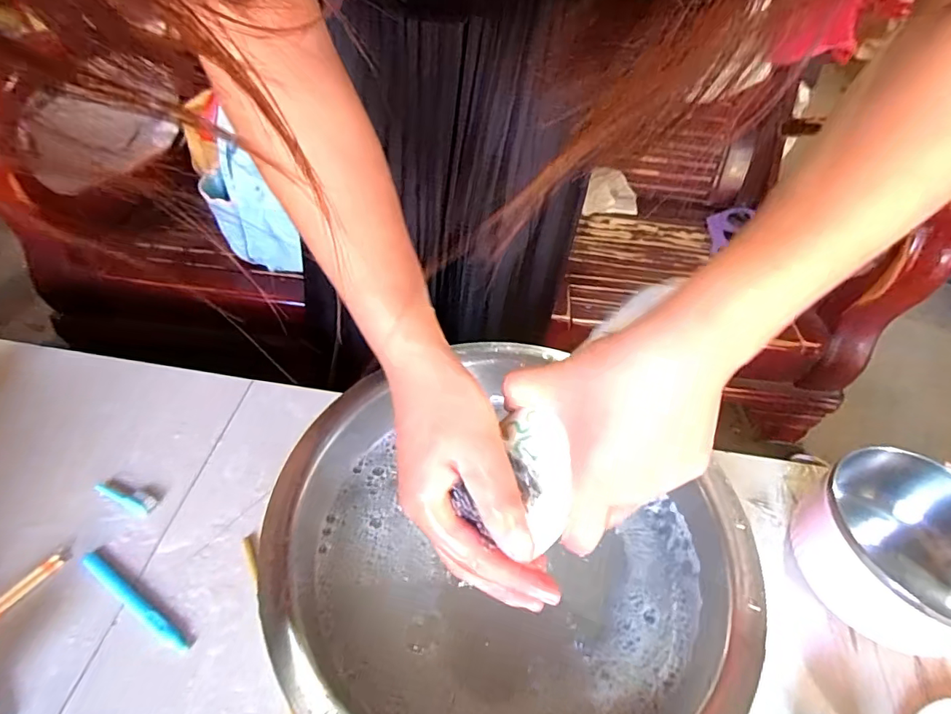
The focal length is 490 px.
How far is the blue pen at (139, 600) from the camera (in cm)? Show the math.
Opposite edges: (84, 554), (186, 649)
Physical size across the view ≈ 10.7 cm
Apparent size = √((186 − 84)² + (649 − 554)²) = 139 px
Distance = focal length × physical size ÷ apparent size = 490 × 10.7 ÷ 139 = 37.7 cm
